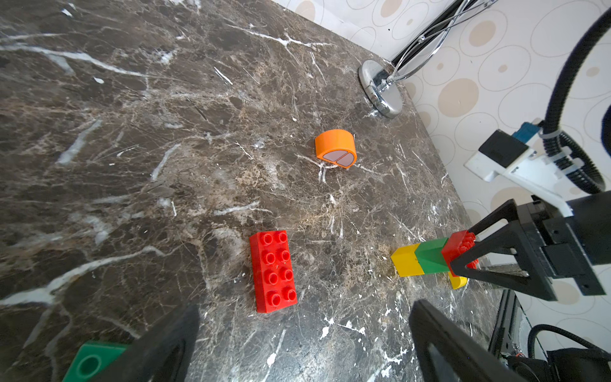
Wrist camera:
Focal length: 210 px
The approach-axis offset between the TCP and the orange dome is 22.6 cm.
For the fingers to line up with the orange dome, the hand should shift 4.5 cm to the right.
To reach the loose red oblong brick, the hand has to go left.
